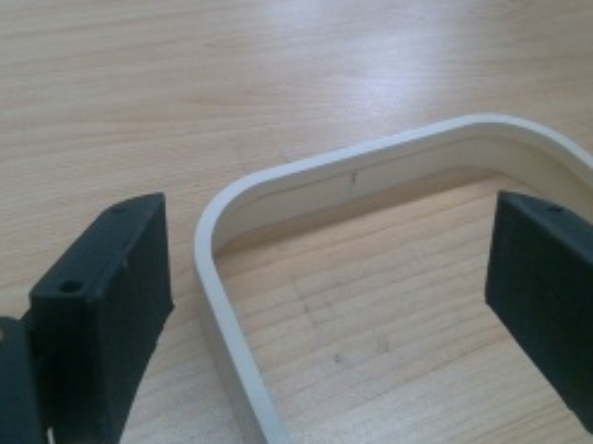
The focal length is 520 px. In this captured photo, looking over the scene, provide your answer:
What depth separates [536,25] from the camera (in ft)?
1.220

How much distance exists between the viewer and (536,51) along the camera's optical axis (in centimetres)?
34.9

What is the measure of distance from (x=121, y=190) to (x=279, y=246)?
0.259 ft

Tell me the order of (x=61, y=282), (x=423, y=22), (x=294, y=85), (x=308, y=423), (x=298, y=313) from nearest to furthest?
(x=61, y=282), (x=308, y=423), (x=298, y=313), (x=294, y=85), (x=423, y=22)

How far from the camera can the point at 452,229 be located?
0.777ft

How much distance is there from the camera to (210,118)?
277 mm

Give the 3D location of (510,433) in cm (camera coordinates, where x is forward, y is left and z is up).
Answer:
(17.9, -7.1, -7.0)

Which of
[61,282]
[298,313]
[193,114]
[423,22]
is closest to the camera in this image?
[61,282]

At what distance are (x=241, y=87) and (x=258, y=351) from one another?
0.165m

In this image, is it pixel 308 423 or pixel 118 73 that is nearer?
pixel 308 423

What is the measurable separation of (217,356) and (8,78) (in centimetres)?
21.6

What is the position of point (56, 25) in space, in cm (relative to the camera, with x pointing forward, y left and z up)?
(32.6, 15.6, 12.8)

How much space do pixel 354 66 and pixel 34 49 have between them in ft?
0.642

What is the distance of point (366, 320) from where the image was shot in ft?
0.664

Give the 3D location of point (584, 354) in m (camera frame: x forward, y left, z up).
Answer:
(0.076, -0.041, -0.019)

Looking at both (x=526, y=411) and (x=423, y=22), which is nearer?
(x=526, y=411)

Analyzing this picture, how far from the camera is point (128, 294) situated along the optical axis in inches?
3.08

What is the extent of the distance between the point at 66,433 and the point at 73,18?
330mm

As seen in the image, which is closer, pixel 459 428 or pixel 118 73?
pixel 459 428

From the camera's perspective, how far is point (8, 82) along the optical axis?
284mm

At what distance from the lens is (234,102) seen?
11.34 inches

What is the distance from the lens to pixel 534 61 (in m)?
0.341

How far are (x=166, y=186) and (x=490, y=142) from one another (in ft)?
0.507
